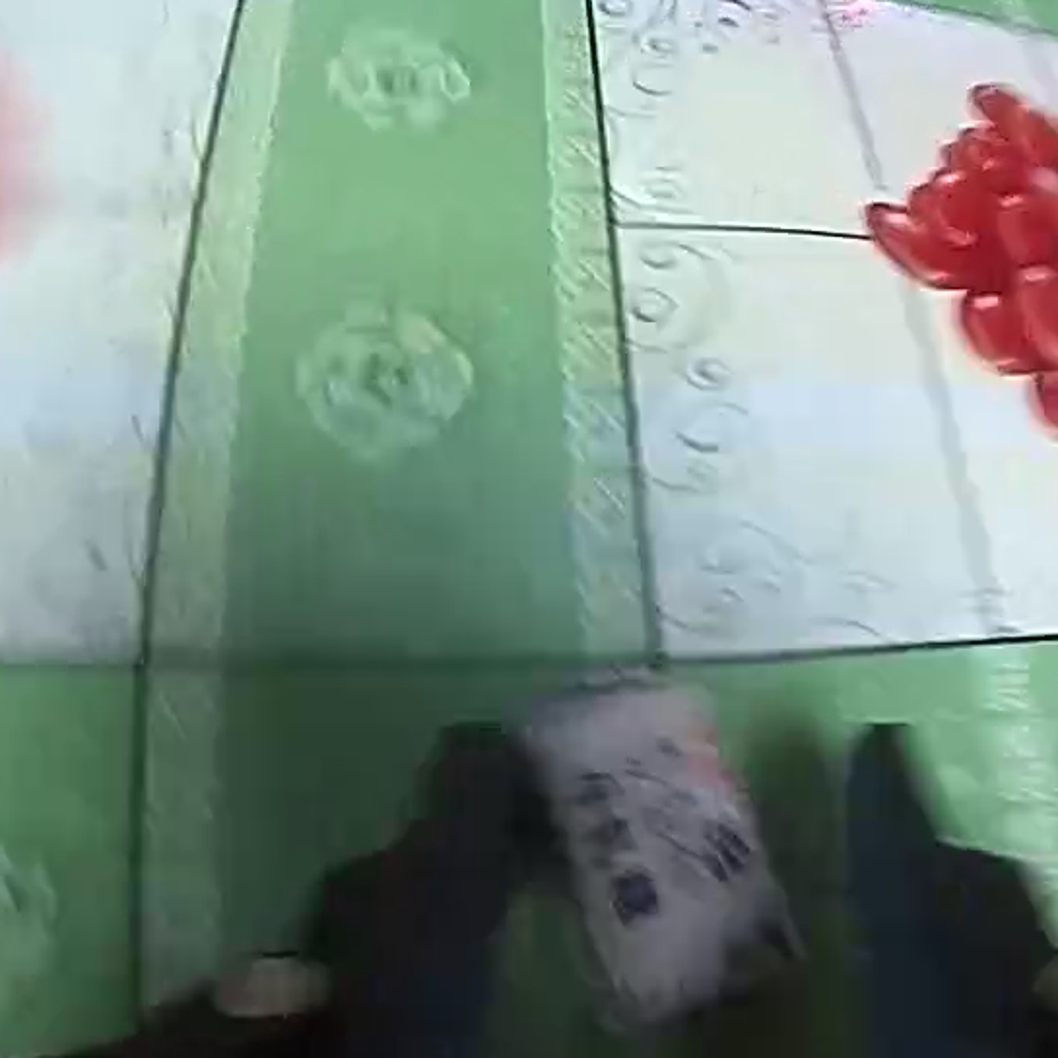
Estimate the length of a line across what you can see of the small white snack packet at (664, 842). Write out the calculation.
True size ≈ 2.2 cm
Opposite edges: (567, 874), (757, 812)
Apparent size = √((757 - 567)² + (874 - 812)²) = 200 px
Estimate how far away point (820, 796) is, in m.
0.14
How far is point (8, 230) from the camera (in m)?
0.15
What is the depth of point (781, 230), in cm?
18.6
